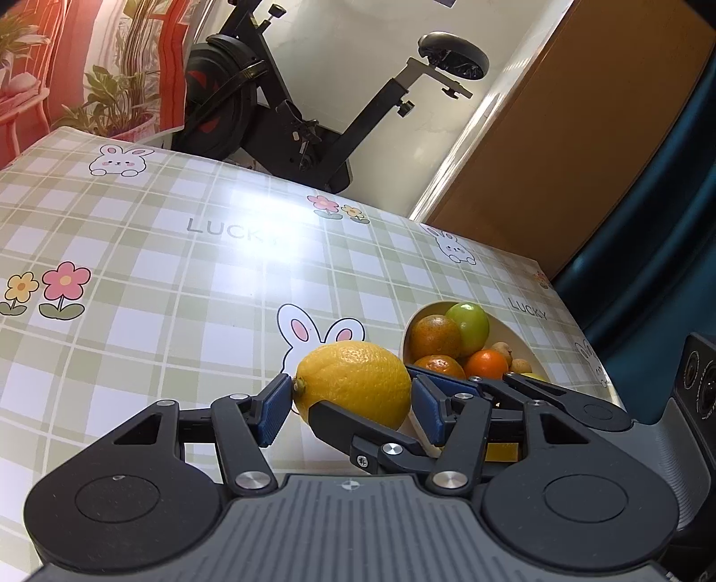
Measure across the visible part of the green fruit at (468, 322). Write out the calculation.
True span ≈ 4.4 cm
Opposite edges: (461, 302), (479, 349)
Span in pixels = sqrt((479 - 461)^2 + (349 - 302)^2) = 50 px
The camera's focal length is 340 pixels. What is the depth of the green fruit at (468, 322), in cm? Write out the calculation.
Depth = focal length * true span / span in pixels = 340 * 4.4 / 50 = 29.9 cm
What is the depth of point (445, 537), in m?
0.043
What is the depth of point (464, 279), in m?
0.412
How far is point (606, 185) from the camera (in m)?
0.491
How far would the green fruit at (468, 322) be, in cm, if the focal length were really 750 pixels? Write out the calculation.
Depth = focal length * true span / span in pixels = 750 * 4.4 / 50 = 66.0 cm
